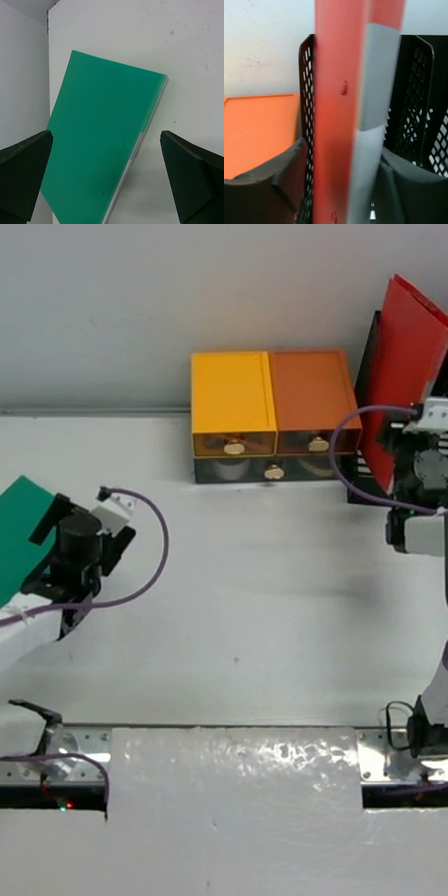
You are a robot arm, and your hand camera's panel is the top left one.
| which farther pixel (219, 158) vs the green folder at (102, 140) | The green folder at (102, 140). |
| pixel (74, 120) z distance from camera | 13.7in. |
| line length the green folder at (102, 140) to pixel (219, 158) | 8.6in. |
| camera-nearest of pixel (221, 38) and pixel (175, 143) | Pixel (175, 143). |
